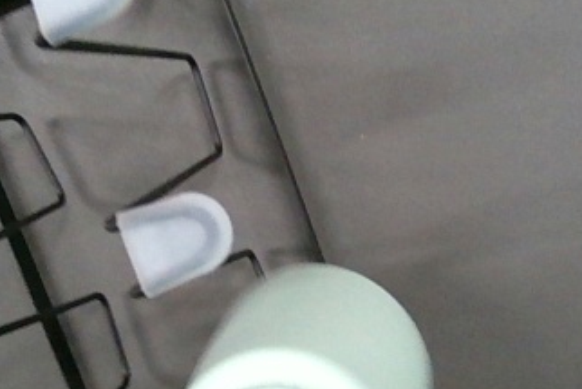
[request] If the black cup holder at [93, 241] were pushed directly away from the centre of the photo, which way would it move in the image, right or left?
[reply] left
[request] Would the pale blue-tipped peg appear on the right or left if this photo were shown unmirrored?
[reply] left
